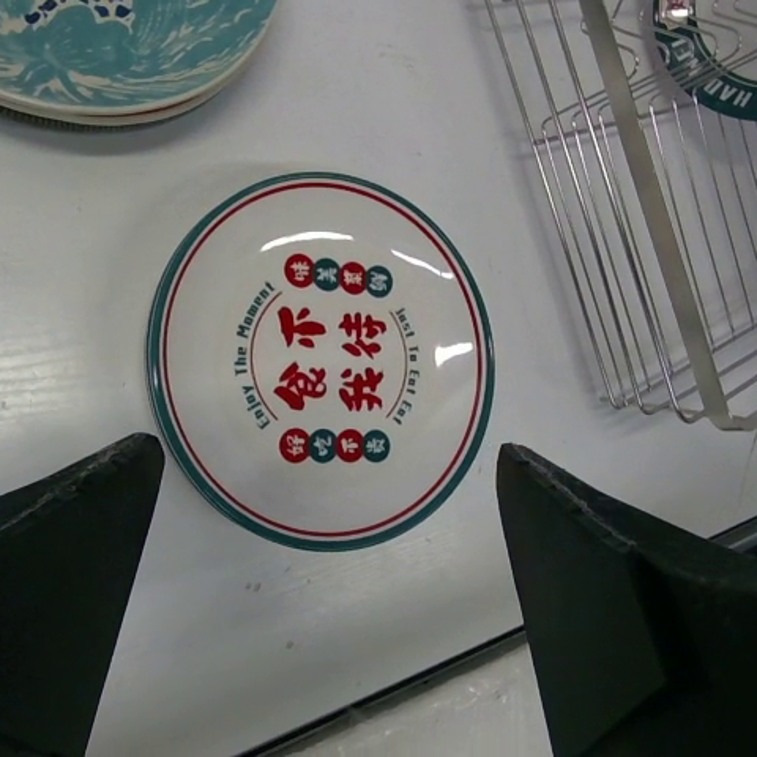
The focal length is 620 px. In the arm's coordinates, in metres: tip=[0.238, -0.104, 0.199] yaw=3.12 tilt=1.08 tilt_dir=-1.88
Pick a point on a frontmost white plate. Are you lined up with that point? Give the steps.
Frontmost white plate: at (320, 355)
Spot straight below the gripper: (176, 455)
Offset right in the image ≈ 0.079 m
Offset up in the image ≈ 0.056 m
Image right, in the arm's axes = (cos(yaw), sin(yaw)) = (cos(3.12), sin(3.12)) = (-1.000, 0.022)
Image up, in the arm's axes = (-sin(yaw), cos(yaw)) = (-0.022, -1.000)
Move = offset right · image right + offset up · image up = 0.079 · (-1.000, 0.022) + 0.056 · (-0.022, -1.000) = (-0.080, -0.054) m
Goal = tip + move = (0.238, -0.104) + (-0.080, -0.054) = (0.158, -0.158) m
Distance to move = √((-0.080)² + (-0.054)²) = 0.097 m
Lined up (within 0.02 m)? 0.097 ≥ 0.02, so no
